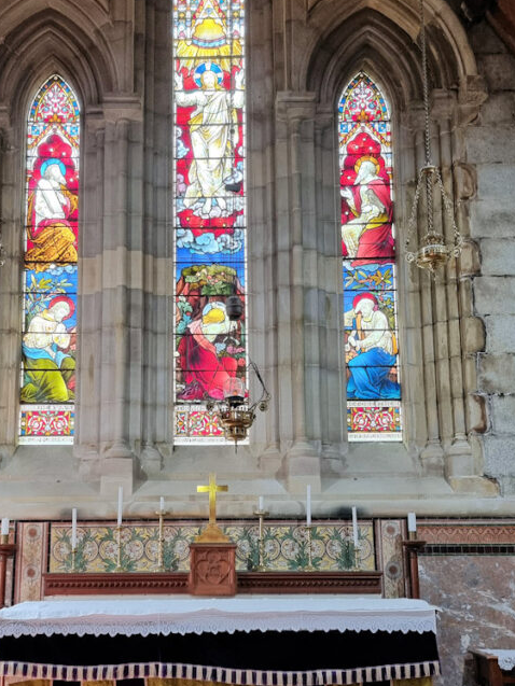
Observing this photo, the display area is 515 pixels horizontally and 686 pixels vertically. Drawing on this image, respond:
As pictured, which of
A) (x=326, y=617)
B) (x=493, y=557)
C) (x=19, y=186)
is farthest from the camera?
(x=19, y=186)

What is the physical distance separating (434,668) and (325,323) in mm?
3294

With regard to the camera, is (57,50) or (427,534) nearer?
(427,534)

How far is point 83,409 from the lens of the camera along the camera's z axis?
22.4 feet

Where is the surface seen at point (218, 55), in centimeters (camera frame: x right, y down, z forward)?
(-35, -250, 782)

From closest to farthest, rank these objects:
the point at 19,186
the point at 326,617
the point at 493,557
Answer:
the point at 326,617 < the point at 493,557 < the point at 19,186

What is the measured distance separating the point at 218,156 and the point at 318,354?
2014 millimetres

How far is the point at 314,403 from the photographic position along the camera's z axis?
6.79 metres

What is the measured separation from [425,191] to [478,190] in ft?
1.38

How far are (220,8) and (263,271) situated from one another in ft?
8.18

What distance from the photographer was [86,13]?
7.47 meters

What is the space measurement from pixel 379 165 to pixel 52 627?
495 cm

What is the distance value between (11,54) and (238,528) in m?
4.41

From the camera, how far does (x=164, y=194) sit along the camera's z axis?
739 centimetres

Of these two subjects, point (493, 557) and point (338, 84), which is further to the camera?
point (338, 84)

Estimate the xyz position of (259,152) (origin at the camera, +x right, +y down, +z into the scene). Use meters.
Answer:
(0.01, -1.60, 7.48)

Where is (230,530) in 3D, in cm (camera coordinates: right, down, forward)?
(-20, 138, 630)

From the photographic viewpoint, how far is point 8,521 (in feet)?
19.0

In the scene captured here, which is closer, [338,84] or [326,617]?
[326,617]

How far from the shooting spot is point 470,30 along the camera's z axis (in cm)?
749

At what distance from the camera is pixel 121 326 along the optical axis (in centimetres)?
683

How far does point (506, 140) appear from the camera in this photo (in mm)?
7237

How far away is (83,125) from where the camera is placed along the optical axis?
296 inches
